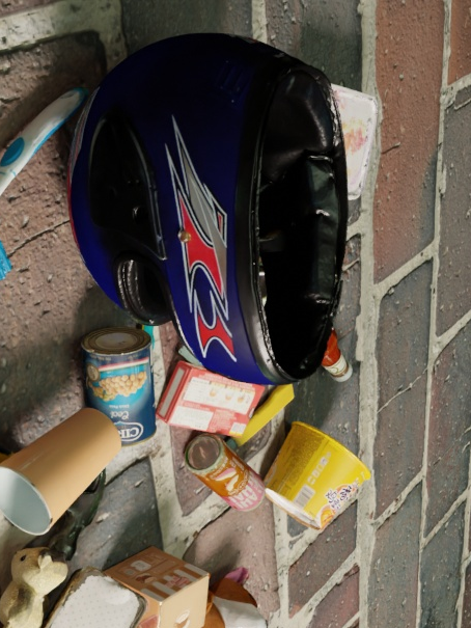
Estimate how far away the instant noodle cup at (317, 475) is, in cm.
137.8
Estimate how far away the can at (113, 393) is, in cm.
101.1
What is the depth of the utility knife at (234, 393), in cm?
121.1
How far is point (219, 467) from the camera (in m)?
1.22
